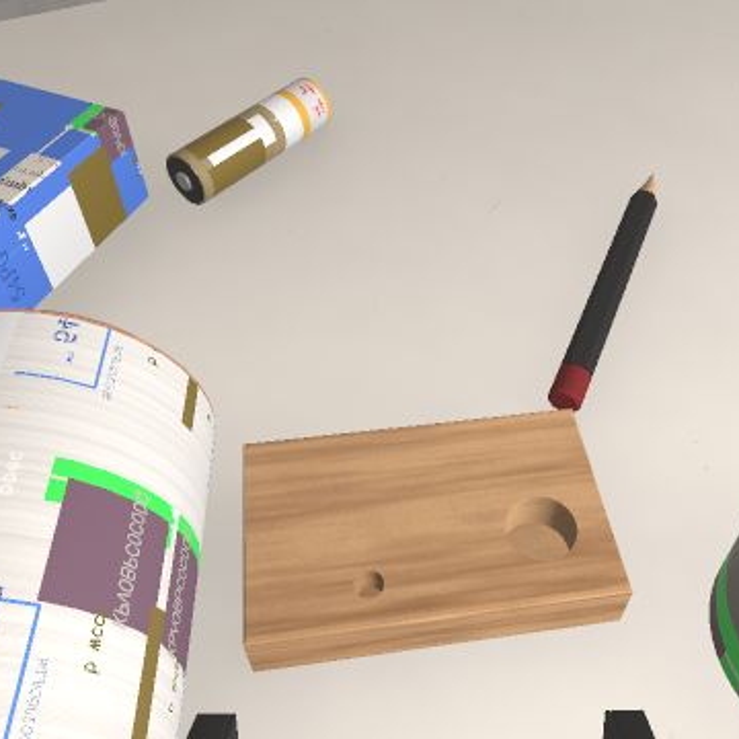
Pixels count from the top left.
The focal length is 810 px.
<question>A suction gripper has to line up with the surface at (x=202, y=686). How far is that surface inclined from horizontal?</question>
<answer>0°</answer>
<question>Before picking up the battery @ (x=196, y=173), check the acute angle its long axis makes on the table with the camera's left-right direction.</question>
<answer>50°</answer>
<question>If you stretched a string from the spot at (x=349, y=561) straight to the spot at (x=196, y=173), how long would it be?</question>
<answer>0.168 m</answer>
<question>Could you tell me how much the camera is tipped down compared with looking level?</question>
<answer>49°</answer>
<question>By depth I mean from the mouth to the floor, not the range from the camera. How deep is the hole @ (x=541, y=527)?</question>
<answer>0.013 m</answer>
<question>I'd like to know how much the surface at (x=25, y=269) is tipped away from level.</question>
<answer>90°</answer>
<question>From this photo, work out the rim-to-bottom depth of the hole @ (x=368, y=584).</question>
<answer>0.009 m</answer>
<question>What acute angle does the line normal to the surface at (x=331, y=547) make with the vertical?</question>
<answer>0°</answer>
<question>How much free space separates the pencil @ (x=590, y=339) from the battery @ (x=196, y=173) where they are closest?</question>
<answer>0.128 m</answer>
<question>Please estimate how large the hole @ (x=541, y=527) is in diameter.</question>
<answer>0.018 m</answer>
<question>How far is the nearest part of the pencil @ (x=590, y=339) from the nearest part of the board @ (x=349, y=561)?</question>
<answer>0.010 m</answer>
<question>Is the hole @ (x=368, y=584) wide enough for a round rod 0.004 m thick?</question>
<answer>Yes</answer>
